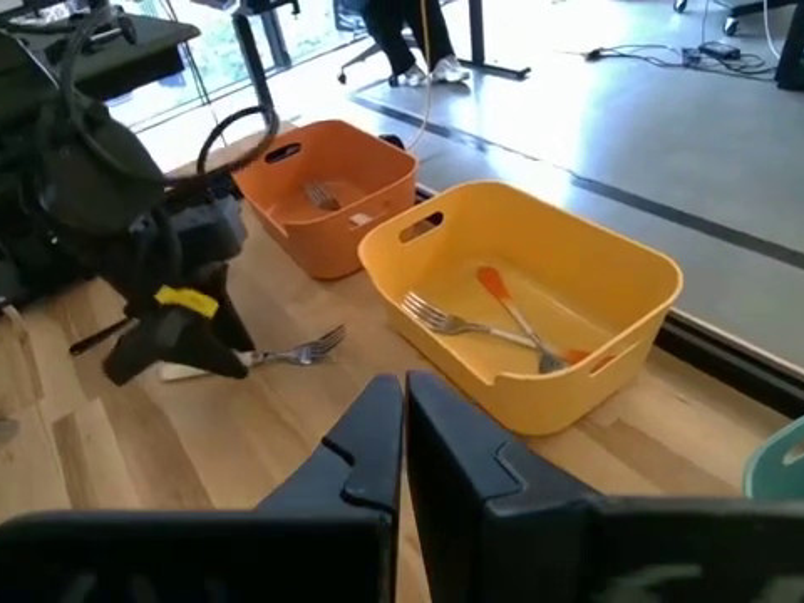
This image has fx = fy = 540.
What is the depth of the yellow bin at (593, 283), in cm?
38.4
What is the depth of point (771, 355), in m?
0.350
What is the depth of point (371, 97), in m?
3.172
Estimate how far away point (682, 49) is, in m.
2.782
